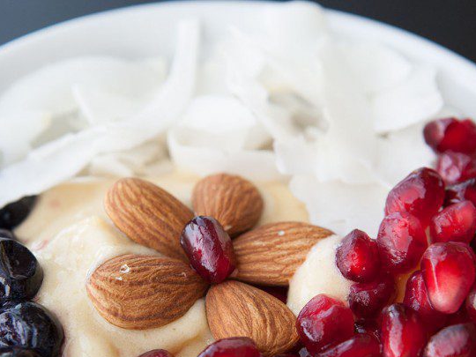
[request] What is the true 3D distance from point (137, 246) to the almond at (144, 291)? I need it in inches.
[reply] 0.6 inches
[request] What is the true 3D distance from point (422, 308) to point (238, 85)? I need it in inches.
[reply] 2.7 inches
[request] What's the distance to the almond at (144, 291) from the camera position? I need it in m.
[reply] 0.209 metres
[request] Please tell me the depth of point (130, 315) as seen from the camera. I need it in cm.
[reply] 20.8 centimetres
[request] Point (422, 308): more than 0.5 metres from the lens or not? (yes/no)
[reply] No
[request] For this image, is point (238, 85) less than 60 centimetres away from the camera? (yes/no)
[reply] Yes
